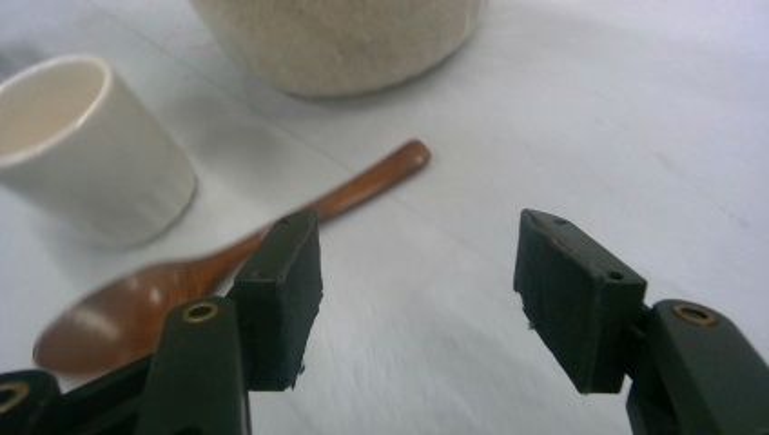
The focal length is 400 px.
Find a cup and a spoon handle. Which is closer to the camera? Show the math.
Cup: pixel (95, 164), depth ≈ 15.5 cm
Spoon handle: pixel (399, 165), depth ≈ 19.2 cm
Depths: 15.5 < 19.2
Closer: cup
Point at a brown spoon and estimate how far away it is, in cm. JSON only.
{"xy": [102, 334], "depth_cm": 16.2}
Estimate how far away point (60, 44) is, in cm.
32.7
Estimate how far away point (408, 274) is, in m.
0.165
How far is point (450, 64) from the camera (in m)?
0.231
